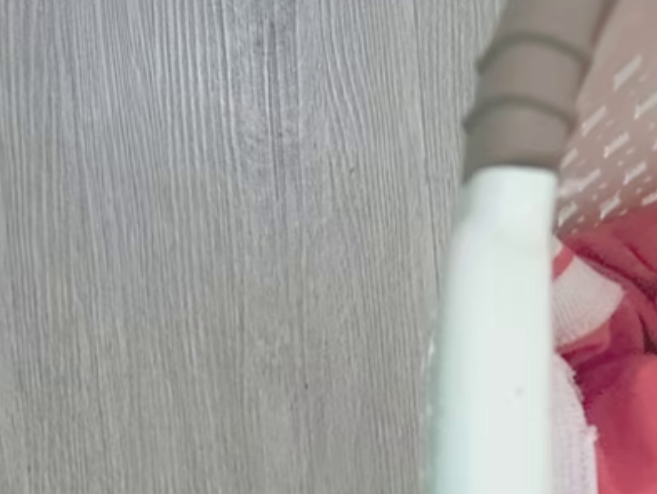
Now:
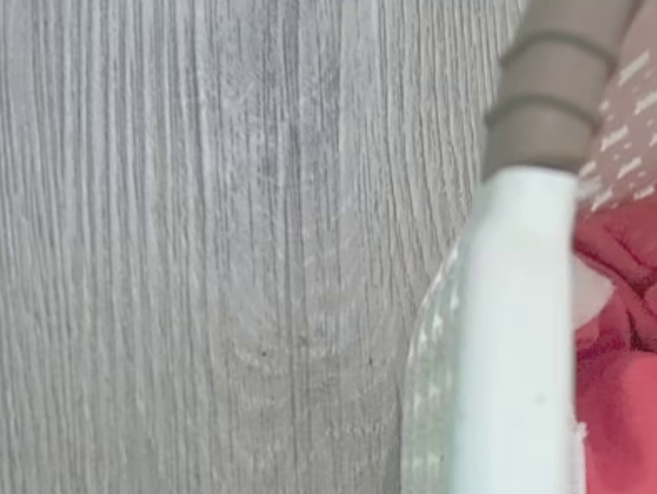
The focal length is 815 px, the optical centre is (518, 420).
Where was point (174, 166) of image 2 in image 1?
[210, 43]
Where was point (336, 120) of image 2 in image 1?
[295, 19]
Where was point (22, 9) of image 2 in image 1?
out of view
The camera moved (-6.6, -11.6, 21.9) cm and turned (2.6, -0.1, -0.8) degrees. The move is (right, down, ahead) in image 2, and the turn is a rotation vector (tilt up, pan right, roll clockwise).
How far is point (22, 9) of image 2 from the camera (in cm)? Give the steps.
Same point in image 1: out of view, so can't triangulate
Estimated depth: about 22.4 cm
